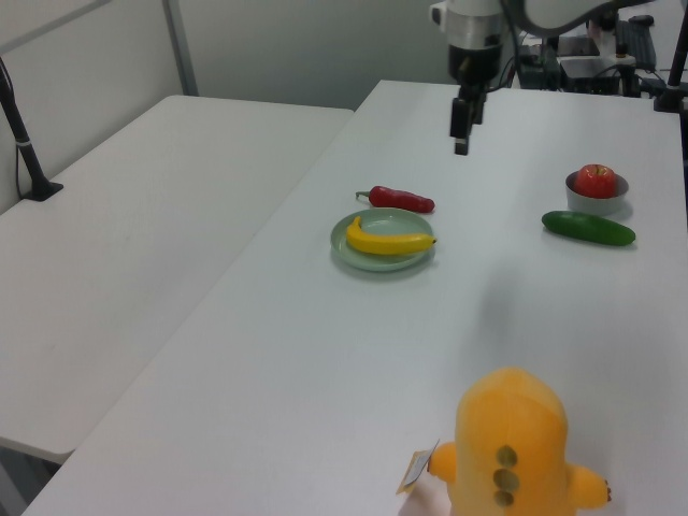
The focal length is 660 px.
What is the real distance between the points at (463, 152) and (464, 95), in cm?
9.2
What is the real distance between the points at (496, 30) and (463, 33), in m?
0.043
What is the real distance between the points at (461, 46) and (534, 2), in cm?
16.0
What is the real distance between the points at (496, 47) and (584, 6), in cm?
18.2
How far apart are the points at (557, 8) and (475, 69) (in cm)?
18.4
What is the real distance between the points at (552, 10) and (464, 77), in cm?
19.8
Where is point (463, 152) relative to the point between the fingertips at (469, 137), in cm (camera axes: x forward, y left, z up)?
-4.4, 1.7, -3.1
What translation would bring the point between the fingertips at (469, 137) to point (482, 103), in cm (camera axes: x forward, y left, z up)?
0.1, -2.1, 5.4
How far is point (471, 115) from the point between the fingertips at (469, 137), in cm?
7.7
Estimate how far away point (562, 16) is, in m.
0.773
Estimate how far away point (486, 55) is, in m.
0.924
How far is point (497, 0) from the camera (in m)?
0.870
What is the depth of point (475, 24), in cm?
88.5
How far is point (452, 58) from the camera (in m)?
0.953
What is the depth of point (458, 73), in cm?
95.4
